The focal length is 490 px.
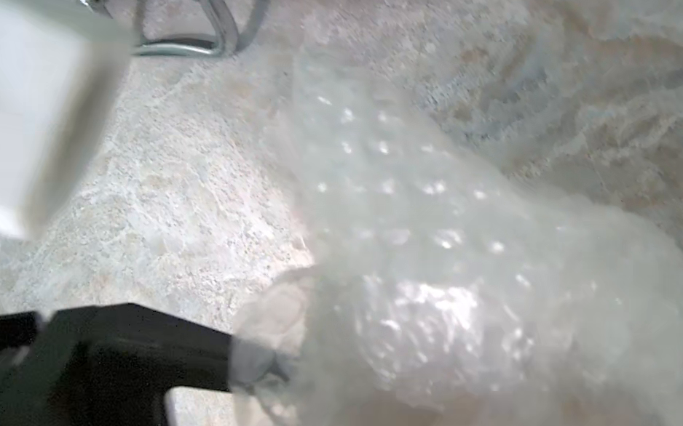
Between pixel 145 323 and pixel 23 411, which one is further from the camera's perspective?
pixel 145 323

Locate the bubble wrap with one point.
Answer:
[499, 230]

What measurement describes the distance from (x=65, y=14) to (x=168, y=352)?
0.266ft

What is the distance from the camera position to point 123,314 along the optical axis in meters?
0.14

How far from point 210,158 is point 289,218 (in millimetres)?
68

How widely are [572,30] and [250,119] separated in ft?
0.57

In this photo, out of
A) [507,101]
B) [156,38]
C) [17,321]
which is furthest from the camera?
[156,38]

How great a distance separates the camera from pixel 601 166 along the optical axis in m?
0.17

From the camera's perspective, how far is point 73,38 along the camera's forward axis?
0.08 m

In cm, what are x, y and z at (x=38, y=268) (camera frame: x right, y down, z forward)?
(-21.4, 3.7, 42.5)

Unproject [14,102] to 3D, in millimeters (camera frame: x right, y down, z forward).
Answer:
(-42, -14, 76)

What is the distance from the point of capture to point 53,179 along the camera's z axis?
0.08 meters

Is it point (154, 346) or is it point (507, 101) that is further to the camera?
point (507, 101)

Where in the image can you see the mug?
(423, 344)

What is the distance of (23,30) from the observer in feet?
0.25

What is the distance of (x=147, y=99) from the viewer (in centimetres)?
33.9

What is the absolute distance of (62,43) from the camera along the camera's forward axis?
0.248 feet

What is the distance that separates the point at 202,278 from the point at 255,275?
44 mm

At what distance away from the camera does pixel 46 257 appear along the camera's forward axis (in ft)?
1.38
